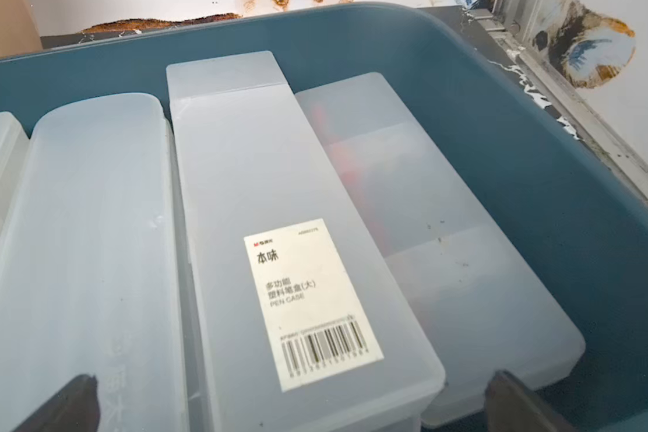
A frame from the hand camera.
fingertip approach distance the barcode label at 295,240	6 cm
